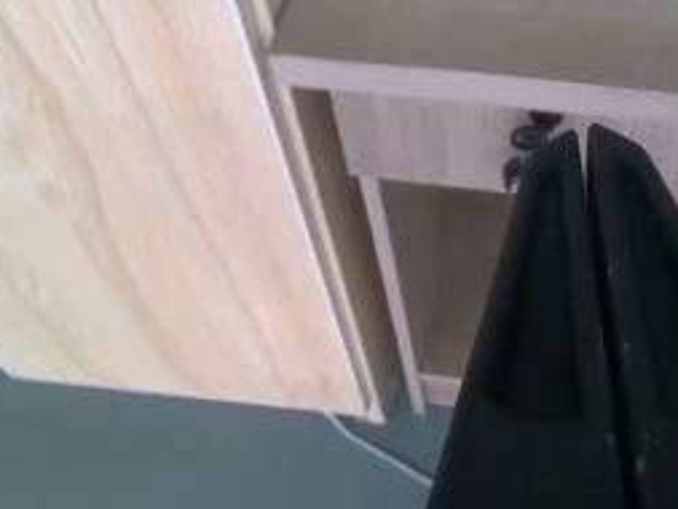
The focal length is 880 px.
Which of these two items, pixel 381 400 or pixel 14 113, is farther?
pixel 381 400

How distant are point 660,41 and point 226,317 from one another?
0.536 m

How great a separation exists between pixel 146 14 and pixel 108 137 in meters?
0.148

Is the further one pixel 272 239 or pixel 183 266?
pixel 183 266

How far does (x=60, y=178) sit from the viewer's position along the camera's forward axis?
2.485 ft

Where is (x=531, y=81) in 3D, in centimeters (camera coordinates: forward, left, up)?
(53.1, -11.7, 10.4)

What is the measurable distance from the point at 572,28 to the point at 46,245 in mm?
530

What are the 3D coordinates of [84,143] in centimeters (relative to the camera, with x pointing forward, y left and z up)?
(70.5, 18.4, 8.3)

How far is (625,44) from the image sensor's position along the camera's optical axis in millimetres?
534

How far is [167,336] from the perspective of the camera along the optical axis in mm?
997

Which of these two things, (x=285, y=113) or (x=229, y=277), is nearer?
(x=285, y=113)

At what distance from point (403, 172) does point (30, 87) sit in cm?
26.3

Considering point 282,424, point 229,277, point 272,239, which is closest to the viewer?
point 272,239

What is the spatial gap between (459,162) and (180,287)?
357 millimetres

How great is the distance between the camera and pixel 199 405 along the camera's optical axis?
1.250 meters

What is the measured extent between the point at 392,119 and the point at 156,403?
2.488 feet

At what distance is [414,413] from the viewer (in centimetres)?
119.9

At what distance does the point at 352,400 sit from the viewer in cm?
106.5

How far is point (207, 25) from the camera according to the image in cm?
56.2

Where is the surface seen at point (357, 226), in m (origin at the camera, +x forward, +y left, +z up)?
(0.813, -0.020, 0.025)

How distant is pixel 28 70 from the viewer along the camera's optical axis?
64.2 centimetres

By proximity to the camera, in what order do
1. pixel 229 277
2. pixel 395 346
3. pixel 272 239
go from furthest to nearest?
pixel 395 346
pixel 229 277
pixel 272 239

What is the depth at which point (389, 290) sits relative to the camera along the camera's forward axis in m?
0.882
